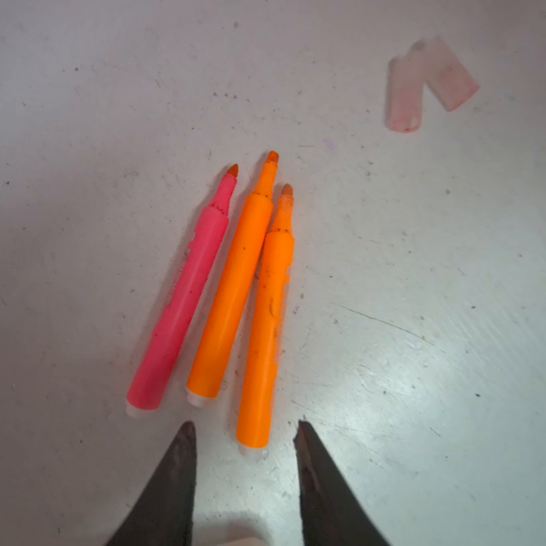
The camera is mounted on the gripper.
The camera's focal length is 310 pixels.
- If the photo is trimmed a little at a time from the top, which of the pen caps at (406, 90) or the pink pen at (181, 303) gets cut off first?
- the pen caps
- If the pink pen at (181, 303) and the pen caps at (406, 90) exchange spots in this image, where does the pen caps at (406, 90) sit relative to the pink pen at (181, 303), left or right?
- left
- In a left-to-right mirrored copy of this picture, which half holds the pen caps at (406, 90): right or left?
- left
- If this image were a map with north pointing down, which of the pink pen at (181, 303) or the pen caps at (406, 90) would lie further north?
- the pink pen
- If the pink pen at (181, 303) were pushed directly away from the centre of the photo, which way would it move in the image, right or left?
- left
